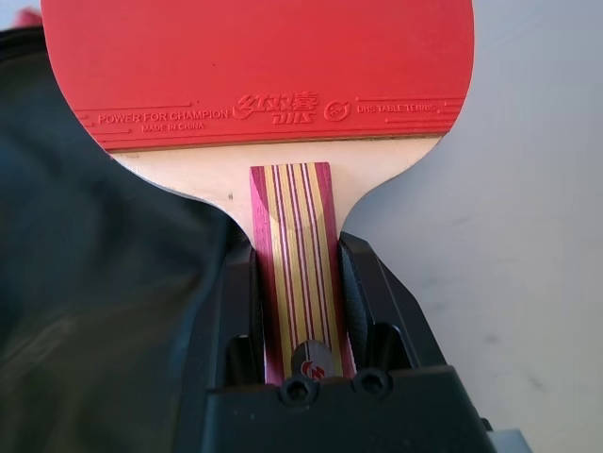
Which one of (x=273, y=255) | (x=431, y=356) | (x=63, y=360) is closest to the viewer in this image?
(x=431, y=356)

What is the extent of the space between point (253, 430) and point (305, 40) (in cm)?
10.9

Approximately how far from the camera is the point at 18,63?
0.216 metres

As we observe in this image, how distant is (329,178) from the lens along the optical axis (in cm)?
11.6

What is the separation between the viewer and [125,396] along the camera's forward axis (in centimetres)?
16.2

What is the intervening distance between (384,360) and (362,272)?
2.3cm

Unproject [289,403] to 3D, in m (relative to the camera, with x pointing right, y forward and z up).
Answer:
(-0.001, 0.063, -0.030)

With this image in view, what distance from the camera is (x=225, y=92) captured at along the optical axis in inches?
4.59

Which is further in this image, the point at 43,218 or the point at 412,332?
the point at 43,218

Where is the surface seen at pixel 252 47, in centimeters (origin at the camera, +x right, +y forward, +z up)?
(-1.4, 11.6, 5.5)

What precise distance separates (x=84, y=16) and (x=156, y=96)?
1.19 inches

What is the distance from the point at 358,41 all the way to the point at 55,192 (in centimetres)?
17.0

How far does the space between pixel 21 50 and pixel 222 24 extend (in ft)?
0.585

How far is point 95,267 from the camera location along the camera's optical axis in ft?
0.589

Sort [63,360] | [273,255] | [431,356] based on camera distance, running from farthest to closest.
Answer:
1. [63,360]
2. [273,255]
3. [431,356]

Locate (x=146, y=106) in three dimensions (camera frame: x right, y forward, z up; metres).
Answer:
(-0.046, 0.115, 0.037)

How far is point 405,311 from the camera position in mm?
86

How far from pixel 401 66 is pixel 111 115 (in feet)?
0.308

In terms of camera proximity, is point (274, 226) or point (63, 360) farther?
point (63, 360)

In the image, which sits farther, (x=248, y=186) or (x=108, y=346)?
(x=108, y=346)

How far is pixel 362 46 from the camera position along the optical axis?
12.0 cm

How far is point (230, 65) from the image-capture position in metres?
0.115

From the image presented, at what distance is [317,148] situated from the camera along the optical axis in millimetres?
121
